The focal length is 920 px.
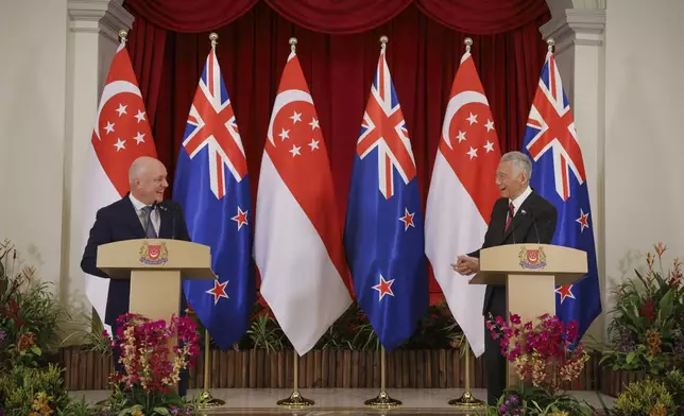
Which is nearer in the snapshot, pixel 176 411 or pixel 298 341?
pixel 176 411

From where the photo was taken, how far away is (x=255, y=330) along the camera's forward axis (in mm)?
6371

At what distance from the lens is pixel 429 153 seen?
7.54 metres

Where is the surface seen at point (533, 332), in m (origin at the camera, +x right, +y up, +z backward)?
(0.84, -0.55, -4.02)

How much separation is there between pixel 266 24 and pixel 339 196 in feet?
5.06

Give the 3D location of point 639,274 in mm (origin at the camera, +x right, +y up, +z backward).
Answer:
(2064, -460, -6348)

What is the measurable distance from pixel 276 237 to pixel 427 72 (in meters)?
2.45

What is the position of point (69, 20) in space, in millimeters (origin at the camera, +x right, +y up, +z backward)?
(-1898, 1306, -6383)

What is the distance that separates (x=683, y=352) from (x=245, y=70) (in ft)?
13.2

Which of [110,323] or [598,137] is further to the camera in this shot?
[598,137]

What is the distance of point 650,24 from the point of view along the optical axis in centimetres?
654

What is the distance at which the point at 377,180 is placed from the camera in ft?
19.3

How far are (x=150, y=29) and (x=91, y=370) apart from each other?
8.70ft

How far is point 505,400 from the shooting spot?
13.9 ft

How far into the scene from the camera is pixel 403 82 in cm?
754

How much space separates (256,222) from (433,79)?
95.0 inches

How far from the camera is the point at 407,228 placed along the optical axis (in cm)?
589

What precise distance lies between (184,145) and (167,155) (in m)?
1.57

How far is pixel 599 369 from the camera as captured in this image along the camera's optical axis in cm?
623

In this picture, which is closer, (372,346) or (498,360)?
(498,360)

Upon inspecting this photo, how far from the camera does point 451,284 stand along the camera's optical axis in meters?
5.88
